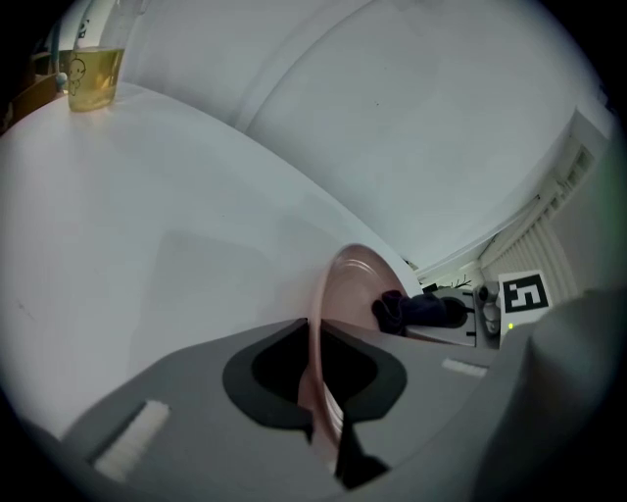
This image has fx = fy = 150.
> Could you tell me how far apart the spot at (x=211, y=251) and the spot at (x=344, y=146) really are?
Approx. 34.5 centimetres
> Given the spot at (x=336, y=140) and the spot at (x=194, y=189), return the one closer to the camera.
The spot at (x=194, y=189)
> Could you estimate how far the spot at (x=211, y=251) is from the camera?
Approx. 9.9 centimetres
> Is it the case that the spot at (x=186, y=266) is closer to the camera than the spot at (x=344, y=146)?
Yes
